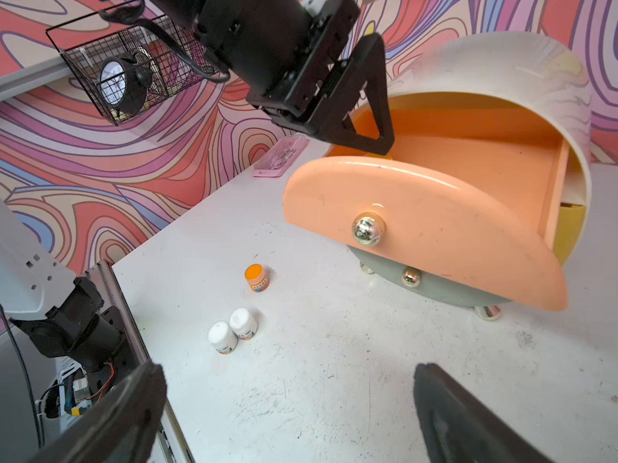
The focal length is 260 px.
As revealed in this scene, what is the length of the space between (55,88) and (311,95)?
2.063 feet

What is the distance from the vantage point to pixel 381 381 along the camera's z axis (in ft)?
1.011

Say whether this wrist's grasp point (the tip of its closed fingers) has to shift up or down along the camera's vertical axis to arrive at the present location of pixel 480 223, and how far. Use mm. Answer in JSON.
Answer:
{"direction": "up", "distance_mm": 55}

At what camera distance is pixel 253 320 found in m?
0.385

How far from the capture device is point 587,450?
23.9 cm

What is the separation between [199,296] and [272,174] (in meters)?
0.378

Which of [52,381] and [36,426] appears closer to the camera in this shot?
[36,426]

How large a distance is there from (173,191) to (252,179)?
22.1 centimetres

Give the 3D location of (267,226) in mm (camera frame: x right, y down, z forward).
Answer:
(-93, -11, 567)

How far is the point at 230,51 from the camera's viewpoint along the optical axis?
159 millimetres

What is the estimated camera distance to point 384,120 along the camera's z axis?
8.18 inches

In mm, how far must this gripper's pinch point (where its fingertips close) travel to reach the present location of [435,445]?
48

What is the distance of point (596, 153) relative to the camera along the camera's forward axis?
492 mm

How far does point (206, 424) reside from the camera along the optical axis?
1.028ft

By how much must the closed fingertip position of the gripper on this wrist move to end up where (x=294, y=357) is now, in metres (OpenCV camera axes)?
(-0.016, 0.108, 0.254)

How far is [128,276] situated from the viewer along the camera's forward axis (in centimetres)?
55.9

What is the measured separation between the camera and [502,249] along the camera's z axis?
148mm

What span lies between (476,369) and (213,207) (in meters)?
0.618

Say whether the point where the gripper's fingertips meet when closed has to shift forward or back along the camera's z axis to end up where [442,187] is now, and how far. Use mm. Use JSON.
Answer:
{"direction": "forward", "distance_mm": 51}

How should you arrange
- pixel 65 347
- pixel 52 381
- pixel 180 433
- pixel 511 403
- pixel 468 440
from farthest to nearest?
1. pixel 52 381
2. pixel 65 347
3. pixel 180 433
4. pixel 511 403
5. pixel 468 440

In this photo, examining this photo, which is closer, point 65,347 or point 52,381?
point 65,347

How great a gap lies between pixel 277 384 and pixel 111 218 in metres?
0.578

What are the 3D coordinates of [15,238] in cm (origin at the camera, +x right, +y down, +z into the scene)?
(-34.5, 0.7, 28.3)

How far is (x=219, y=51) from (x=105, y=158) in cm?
59.1

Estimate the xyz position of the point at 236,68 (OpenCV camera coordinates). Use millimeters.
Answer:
(-49, -101, 169)

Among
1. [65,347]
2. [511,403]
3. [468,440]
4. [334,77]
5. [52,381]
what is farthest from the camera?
[52,381]

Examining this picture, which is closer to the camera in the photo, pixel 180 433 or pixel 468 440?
pixel 468 440
